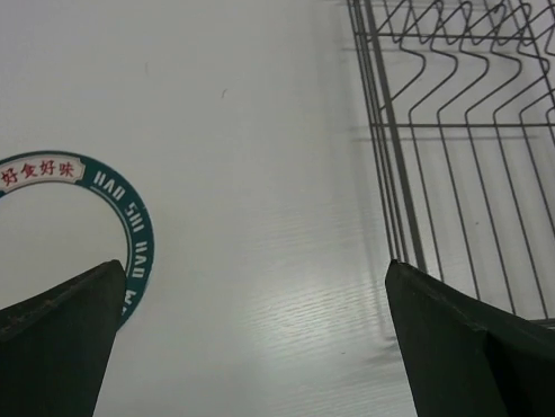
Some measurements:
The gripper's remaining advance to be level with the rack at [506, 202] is 20.8 centimeters.
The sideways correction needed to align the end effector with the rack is 24.0 centimeters to the right.
